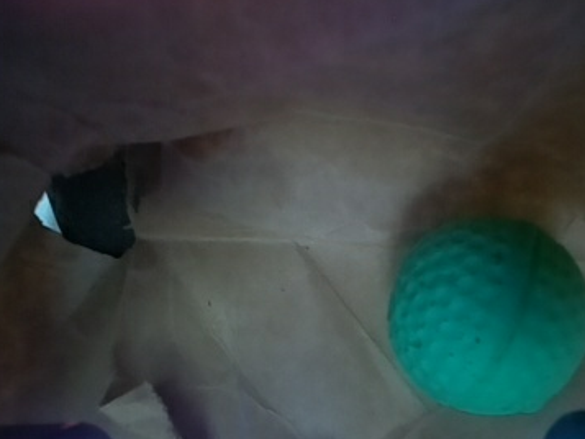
Prompt: Distance of the green ball located at (x=490, y=313) relative to point (x=263, y=318)?
Response: Measured in 3D, the distance from point (x=263, y=318) to the green ball located at (x=490, y=313) is 5.8cm.

Prompt: Please verify whether the lens is less than 7cm from the green ball located at (x=490, y=313).
Response: No

Prompt: Work out how far point (x=456, y=202) is from the camera's viewpoint.
Response: From the viewpoint of this photo, point (x=456, y=202) is 12.7cm away.

Prompt: depth from camera for point (x=551, y=217)
Response: Point (x=551, y=217) lies at roughly 12.4cm from the camera.

